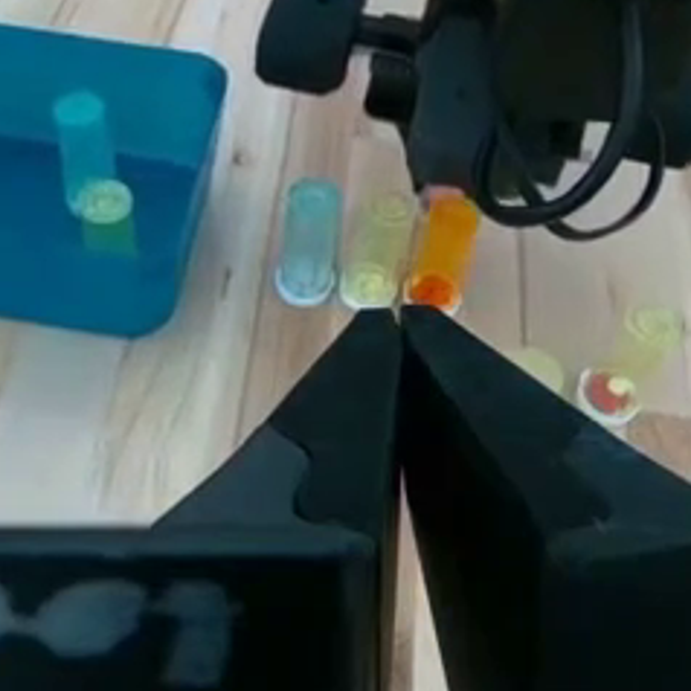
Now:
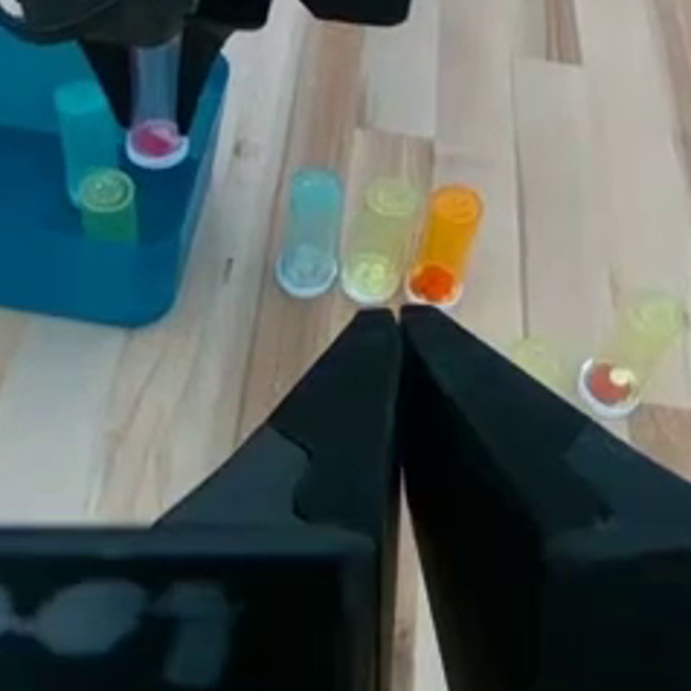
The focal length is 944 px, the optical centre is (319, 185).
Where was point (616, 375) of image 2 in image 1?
[615, 385]
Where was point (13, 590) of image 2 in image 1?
on the gripper
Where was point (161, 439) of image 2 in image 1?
[159, 449]
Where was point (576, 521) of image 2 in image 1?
on the gripper
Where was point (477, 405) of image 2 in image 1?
on the gripper
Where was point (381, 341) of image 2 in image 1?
on the gripper
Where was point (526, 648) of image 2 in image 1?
on the gripper
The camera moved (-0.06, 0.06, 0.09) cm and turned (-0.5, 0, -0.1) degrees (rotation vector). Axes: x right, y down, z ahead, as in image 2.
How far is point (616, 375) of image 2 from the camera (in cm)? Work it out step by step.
In image 1: (615, 385)
Lens distortion: small
Without the rotation = (615, 385) rotated by (0.5, 0, 0.1) degrees = (614, 377)
Shift in x = 614 - 616 = -2 px, too small to triangulate
Estimated depth ~ 40.6 cm
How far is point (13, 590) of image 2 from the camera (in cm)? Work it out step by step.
In image 1: it moves with the camera, so can't triangulate
Estimated depth ~ 3.5 cm
